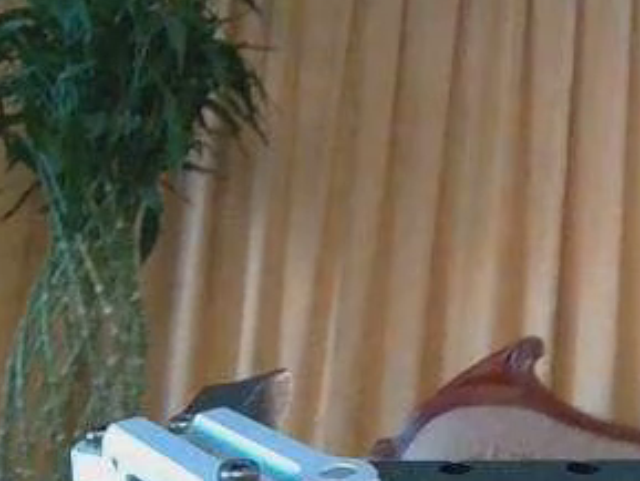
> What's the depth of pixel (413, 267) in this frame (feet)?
8.4
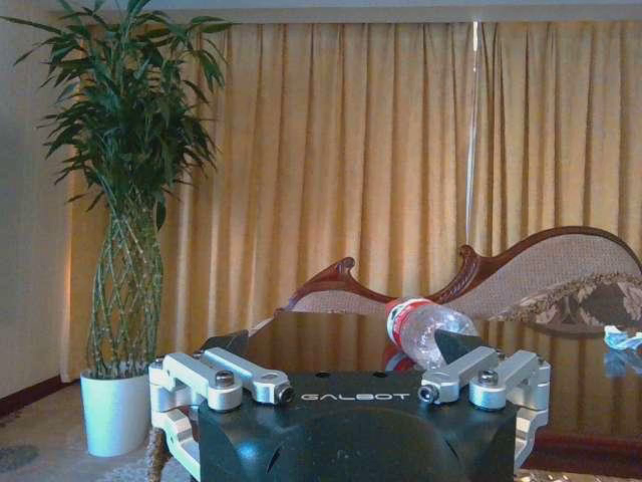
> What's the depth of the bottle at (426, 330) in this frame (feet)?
1.3
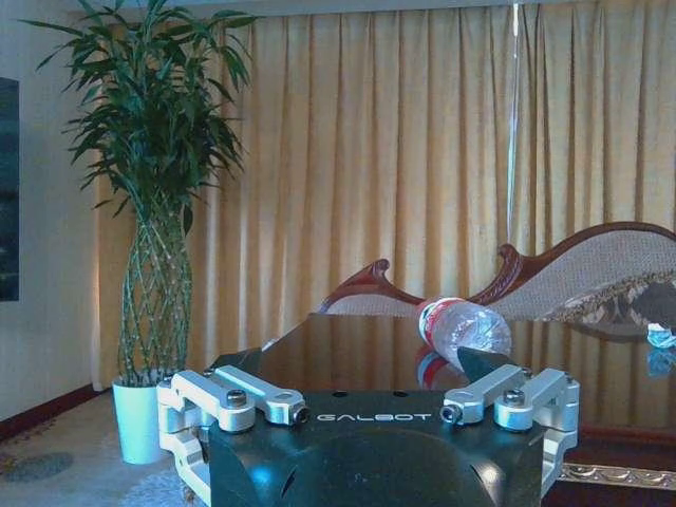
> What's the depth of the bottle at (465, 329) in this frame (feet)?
1.3
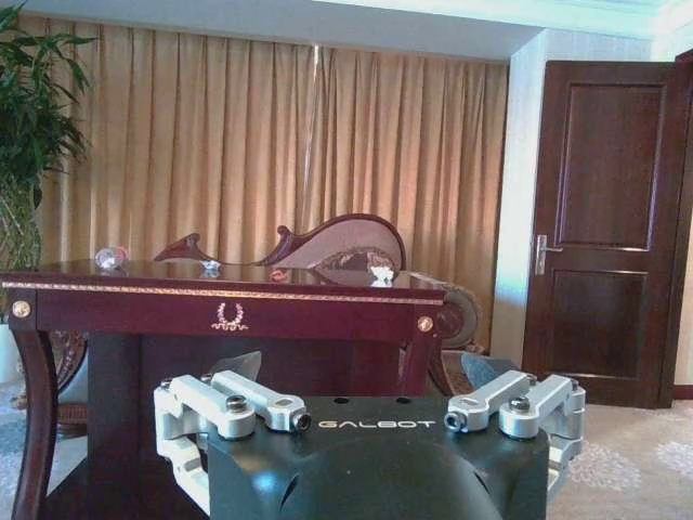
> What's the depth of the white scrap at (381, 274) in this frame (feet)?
4.5
